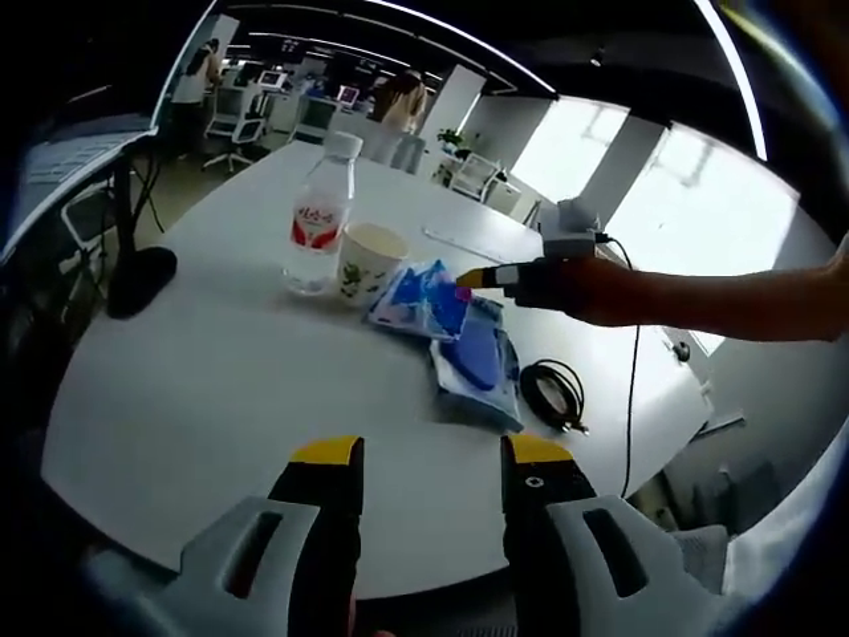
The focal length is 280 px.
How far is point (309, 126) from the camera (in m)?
1.963
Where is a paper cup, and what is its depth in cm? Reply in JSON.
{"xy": [361, 272], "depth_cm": 27.3}
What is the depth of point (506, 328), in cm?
42.8
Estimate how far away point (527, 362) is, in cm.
38.3
